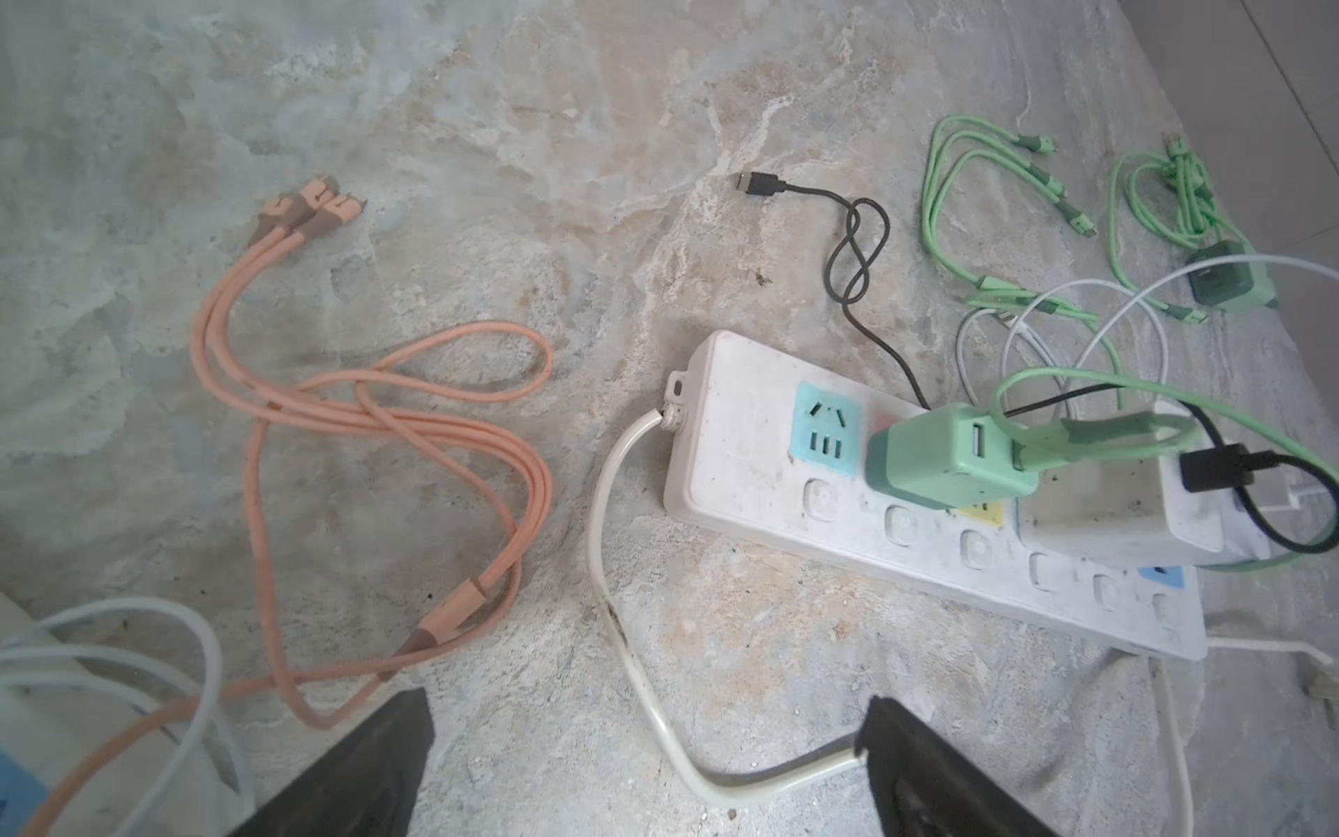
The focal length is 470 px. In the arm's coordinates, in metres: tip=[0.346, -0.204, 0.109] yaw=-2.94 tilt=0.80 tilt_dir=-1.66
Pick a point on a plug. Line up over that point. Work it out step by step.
Plug: at (760, 184)
Where the gripper would land: (571, 658)
Gap right in the image ≈ 0.096 m
Gap up in the image ≈ 0.230 m
Image right, in the arm's axes = (cos(yaw), sin(yaw)) = (cos(-2.94), sin(-2.94)) = (-0.980, -0.200)
Image up, in the arm's axes = (-sin(yaw), cos(yaw)) = (0.200, -0.980)
Move = gap right × image right + gap up × image up = 0.096 × (-0.980, -0.200) + 0.230 × (0.200, -0.980) = (-0.048, -0.245) m
Target = tip + move = (0.346, -0.204) + (-0.048, -0.245) = (0.298, -0.449) m
Distance to move = √((-0.048)² + (-0.245)²) = 0.250 m
Lined up already (within 0.02 m)? 0.250 ≥ 0.02, so no
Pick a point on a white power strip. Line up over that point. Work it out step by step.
White power strip: at (764, 480)
Where the gripper would land: (571, 658)
Gap right in the image ≈ 0.073 m
Gap up in the image ≈ 0.065 m
Image right, in the arm's axes = (cos(yaw), sin(yaw)) = (cos(-2.94), sin(-2.94)) = (-0.980, -0.200)
Image up, in the arm's axes = (-sin(yaw), cos(yaw)) = (0.200, -0.980)
Move = gap right × image right + gap up × image up = 0.073 × (-0.980, -0.200) + 0.065 × (0.200, -0.980) = (-0.059, -0.078) m
Target = tip + move = (0.346, -0.204) + (-0.059, -0.078) = (0.287, -0.282) m
Distance to move = √((-0.059)² + (-0.078)²) = 0.098 m
Lined up already (within 0.02 m)? 0.098 ≥ 0.02, so no
